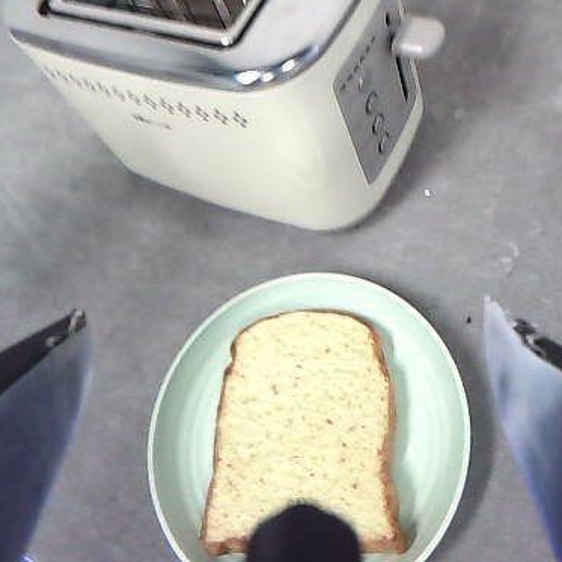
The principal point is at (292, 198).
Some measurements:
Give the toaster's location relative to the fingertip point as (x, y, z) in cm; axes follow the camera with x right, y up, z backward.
-1.8, 8.4, -23.2
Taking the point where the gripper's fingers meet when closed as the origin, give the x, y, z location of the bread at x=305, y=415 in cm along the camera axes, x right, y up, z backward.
0.8, -10.7, -28.1
